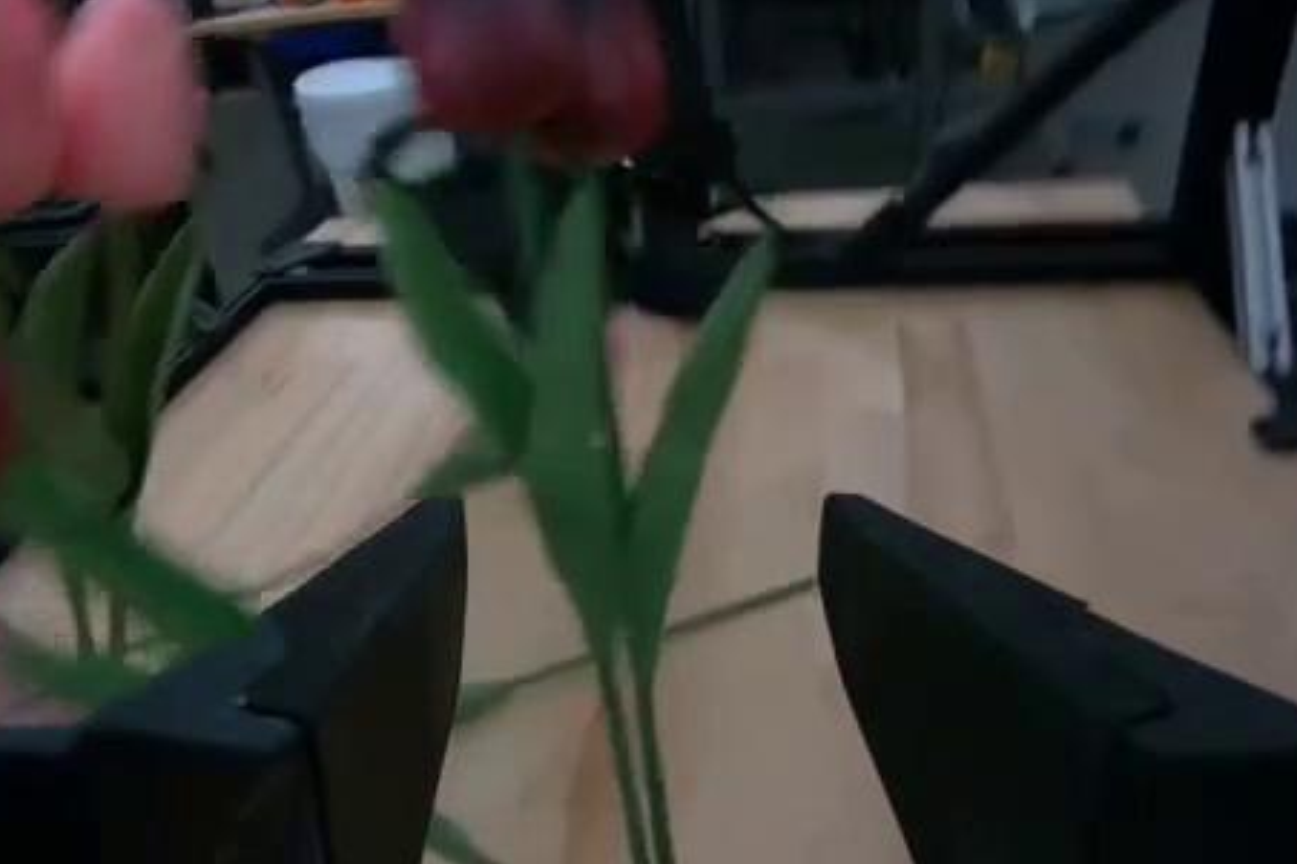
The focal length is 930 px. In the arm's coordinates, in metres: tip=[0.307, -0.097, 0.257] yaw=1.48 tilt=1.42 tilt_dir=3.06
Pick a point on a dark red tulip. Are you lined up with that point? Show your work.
Dark red tulip: at (480, 27)
Going straight down, the gripper lands: below the image
Error right in the image ≈ -0.021 m
Error up in the image ≈ 0.092 m
Image right, in the arm's axes = (cos(yaw), sin(yaw)) = (cos(1.48), sin(1.48)) = (0.091, 0.996)
Image up, in the arm's axes = (-sin(yaw), cos(yaw)) = (-0.996, 0.091)
Move = error right × image right + error up × image up = -0.021 × (0.091, 0.996) + 0.092 × (-0.996, 0.091) = (-0.094, -0.013) m
New position = tip + move = (0.307, -0.097) + (-0.094, -0.013) = (0.213, -0.110) m
Distance to move = √((-0.094)² + (-0.013)²) = 0.095 m
Lined up (within 0.02 m)? 0.095 ≥ 0.02, so no
